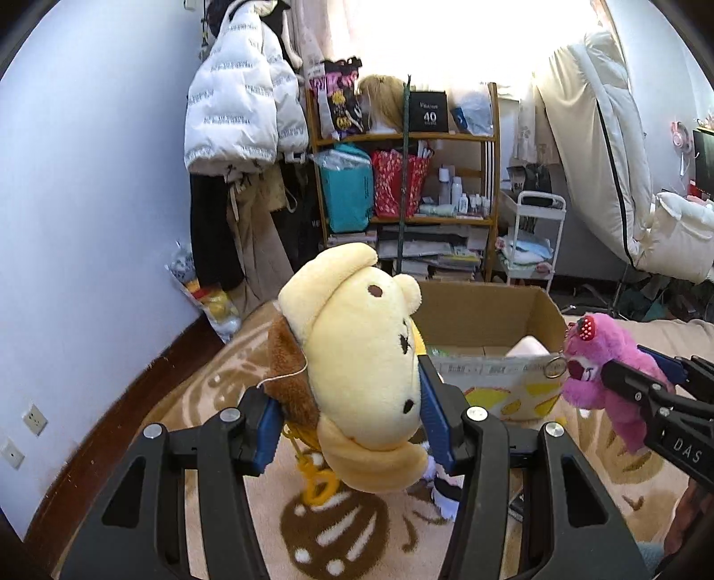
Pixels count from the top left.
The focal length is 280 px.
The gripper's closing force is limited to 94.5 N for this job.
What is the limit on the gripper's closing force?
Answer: The closing force is limited to 94.5 N.
Relative to the open cardboard box at (487, 321), how far back does the point at (197, 368) sit?
Answer: roughly 72.5 cm
how far away is the cluttered wooden shelf at (402, 179) from the camera in this shot
Answer: roughly 88.7 cm
So is the white cart at (536, 237) further from the camera than 50 cm, would you say? (yes/no)
Answer: yes
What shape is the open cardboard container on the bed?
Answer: Rectangular, like a box
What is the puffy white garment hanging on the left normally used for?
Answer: Keeping warm in cold weather
I want to know how far the yellow plush dog at (357, 353) is from the camera.
Answer: roughly 9.5 cm
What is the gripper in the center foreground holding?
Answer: A pale yellow plush toy
